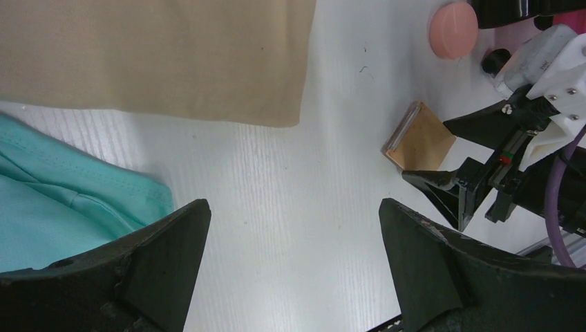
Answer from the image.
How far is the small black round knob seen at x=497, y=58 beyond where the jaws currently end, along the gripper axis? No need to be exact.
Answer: 23 centimeters
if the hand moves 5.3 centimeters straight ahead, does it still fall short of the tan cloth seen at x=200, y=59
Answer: yep
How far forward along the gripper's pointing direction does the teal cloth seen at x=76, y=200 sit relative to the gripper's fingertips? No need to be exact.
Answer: 3 centimeters
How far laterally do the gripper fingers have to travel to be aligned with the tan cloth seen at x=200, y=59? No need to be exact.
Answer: left by 6 centimeters
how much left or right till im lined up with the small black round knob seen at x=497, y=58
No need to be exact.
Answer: right by 23 centimeters
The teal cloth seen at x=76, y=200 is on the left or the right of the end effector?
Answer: left
